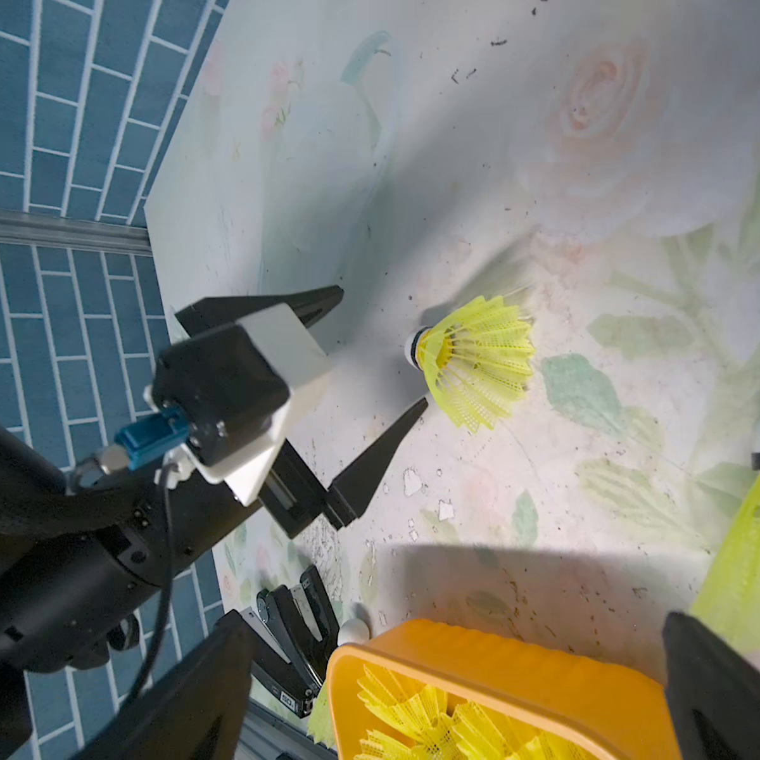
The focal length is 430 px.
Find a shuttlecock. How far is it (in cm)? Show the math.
Pixel: (474, 352)
Edges: (432, 394), (529, 334)
Apparent size = sqrt((529 - 432)**2 + (394 - 334)**2) = 114 px
True size ~ 7.2 cm
Distance from the camera = focal length * true size / apparent size = 430 * 7.2 / 114 = 27.2 cm
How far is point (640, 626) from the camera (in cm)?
21.2
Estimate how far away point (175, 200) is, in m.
0.58
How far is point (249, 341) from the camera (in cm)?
15.0
